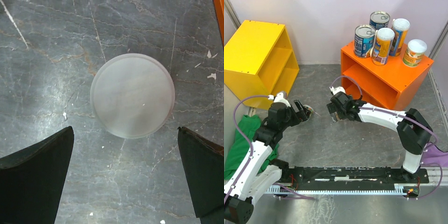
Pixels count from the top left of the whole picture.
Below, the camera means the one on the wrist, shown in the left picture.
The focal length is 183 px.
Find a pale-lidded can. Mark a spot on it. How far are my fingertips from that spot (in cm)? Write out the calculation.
Where the fingertips would meet: at (125, 133), depth ~ 14.9 cm
Pale-lidded can: at (132, 94), depth ~ 13.8 cm
Forward = object depth - fingertip depth = 13.8 - 14.9 = -1.1 cm
Right of the fingertips ~ 0.6 cm
Down from the fingertips ~ -3.0 cm
Straight-line distance = sqrt(forward**2 + right**2 + down**2) = sqrt((-1.1)**2 + 0.6**2 + (-3.0)**2) = 3.3 cm
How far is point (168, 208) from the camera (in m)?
0.24
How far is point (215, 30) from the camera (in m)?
0.20
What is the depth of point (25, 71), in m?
0.20
